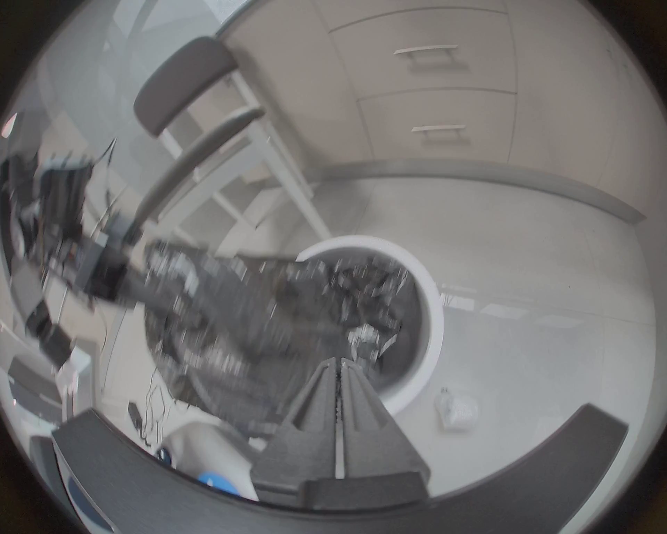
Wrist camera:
Which one's further back, pixel (486, 307) or pixel (374, 249)?
(1) pixel (486, 307) (2) pixel (374, 249)
1
which of pixel (405, 117) and pixel (405, 303) does the camera see from farther away
(1) pixel (405, 303) (2) pixel (405, 117)
2
Is pixel (197, 167) farther from the camera than pixel (379, 195)?
(1) Yes (2) No
2
In three-dimensional space, how far apart are pixel (405, 117) and pixel (197, 167)?
(1) 0.270 m (2) 0.551 m
2
